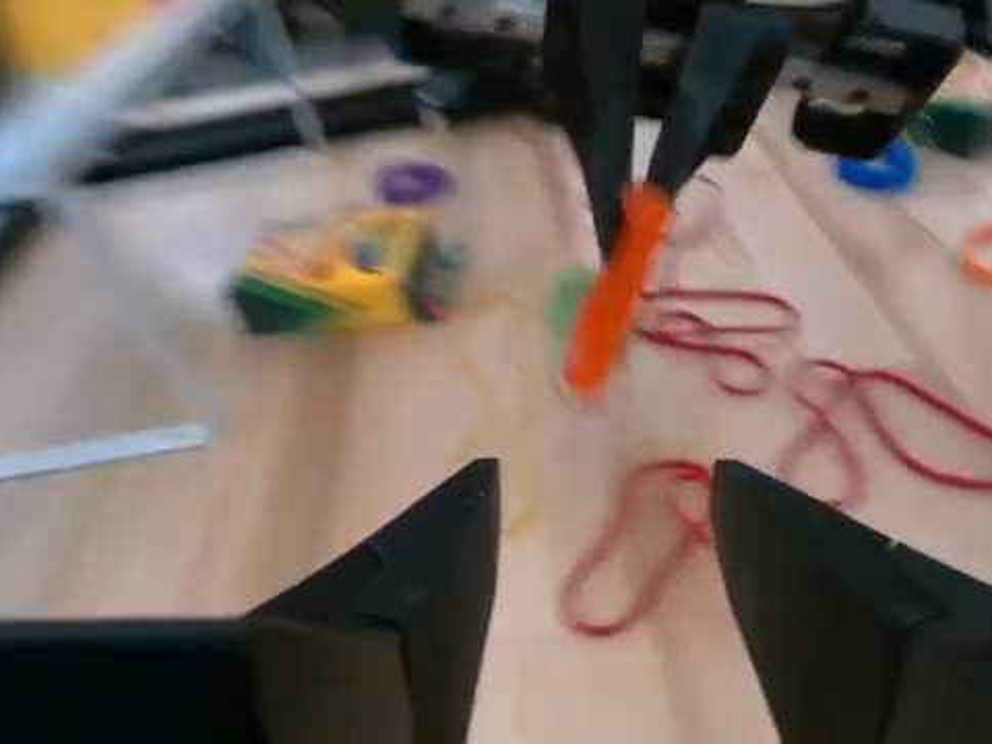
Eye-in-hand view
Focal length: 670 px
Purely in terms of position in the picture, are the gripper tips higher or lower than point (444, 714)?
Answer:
In the picture, the gripper tips appear higher than point (444, 714).
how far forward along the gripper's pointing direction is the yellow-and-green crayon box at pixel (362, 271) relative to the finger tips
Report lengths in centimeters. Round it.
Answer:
About 24cm.
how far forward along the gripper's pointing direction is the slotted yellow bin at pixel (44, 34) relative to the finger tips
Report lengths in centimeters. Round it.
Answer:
About 21cm.
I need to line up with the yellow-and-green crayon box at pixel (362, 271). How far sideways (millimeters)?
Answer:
From here, 106mm to the left.
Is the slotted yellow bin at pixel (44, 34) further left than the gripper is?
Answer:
Yes.
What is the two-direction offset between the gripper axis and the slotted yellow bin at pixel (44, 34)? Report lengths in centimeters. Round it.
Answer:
It's 22cm to the left and 10cm up in the gripper's frame.
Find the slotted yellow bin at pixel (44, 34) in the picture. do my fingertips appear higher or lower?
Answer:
In the picture, the fingertips appear lower than the slotted yellow bin at pixel (44, 34).
